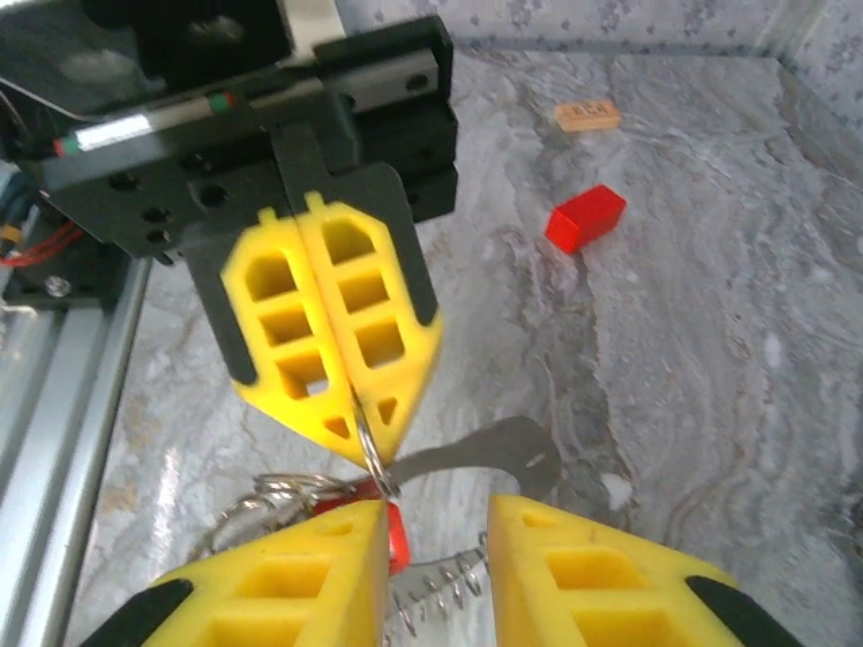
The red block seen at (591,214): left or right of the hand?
Right
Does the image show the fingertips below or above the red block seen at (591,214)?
Below
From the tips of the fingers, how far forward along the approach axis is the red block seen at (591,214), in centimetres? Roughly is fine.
34cm
